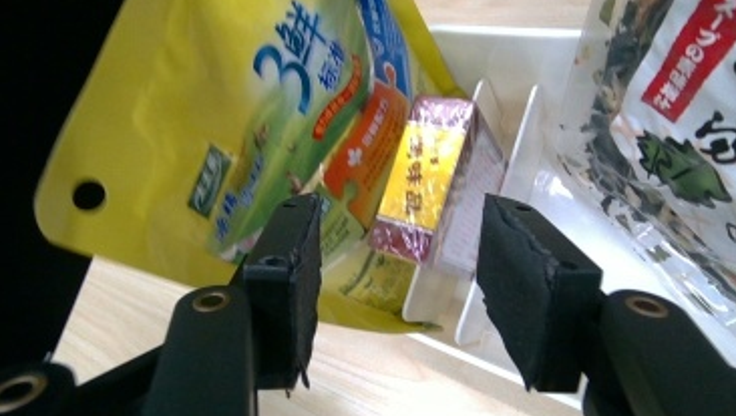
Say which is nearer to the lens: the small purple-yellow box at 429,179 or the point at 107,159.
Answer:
point at 107,159
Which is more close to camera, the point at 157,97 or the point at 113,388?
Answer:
point at 113,388
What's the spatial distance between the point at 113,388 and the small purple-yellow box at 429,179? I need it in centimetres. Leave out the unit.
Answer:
12.9
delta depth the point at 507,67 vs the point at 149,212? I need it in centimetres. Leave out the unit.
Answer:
10.4
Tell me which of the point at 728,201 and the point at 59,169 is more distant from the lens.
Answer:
point at 728,201
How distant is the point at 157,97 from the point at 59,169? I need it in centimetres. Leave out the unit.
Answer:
2.7
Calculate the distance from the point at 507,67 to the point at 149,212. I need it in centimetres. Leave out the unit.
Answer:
17.1
